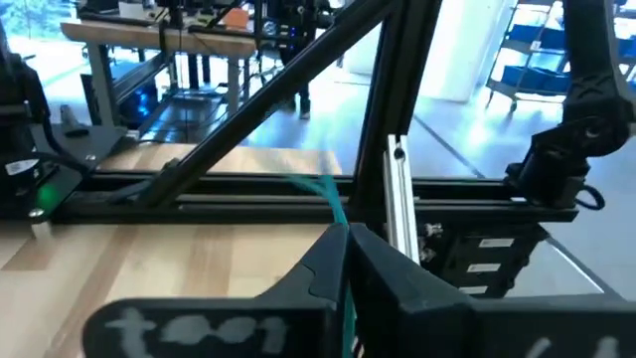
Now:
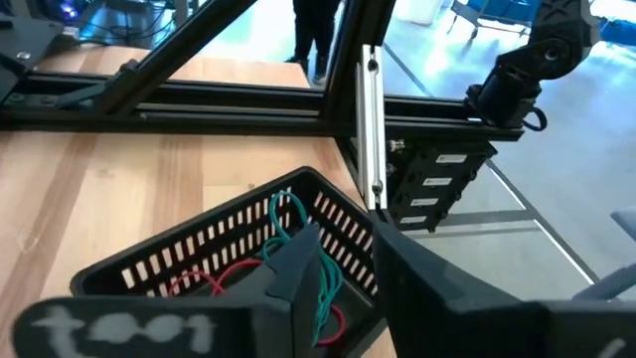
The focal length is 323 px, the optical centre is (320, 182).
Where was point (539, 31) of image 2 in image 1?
[573, 110]
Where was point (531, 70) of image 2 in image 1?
[573, 147]
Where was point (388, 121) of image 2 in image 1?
[422, 205]
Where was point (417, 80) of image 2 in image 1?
[459, 154]
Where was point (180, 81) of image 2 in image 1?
[218, 173]
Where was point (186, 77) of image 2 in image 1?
[226, 168]
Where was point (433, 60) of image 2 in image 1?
[474, 135]
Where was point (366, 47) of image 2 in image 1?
[391, 136]
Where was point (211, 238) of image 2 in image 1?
hidden
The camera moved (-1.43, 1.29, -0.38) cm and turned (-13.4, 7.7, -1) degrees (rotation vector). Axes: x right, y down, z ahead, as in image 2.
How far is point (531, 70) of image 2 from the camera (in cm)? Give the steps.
In image 1: (573, 147)
Lens distortion: small
Corrected for the turn = (573, 147) rotated by (13.4, -7.7, 1) degrees = (521, 78)
Shift in x = 521 - 531 = -10 px
Pixels from centre = 521 - 320 = 201 px
Depth = (focal length · move right - pixels from centre · move ahead) / shift = (323 · (-1.43) - 201 · (-0.38)) / (-10) = (-461.89 - (-76.38)) / (-10) = -385.51 / (-10) = 38.6 cm
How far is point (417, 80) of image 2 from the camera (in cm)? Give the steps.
In image 1: (459, 154)
Lens distortion: small
Corrected for the turn = (459, 154) rotated by (13.4, -7.7, 1) degrees = (416, 80)
Shift in x = 416 - 417 = -1 px, too small to triangulate
Depth ≈ 272.4 cm
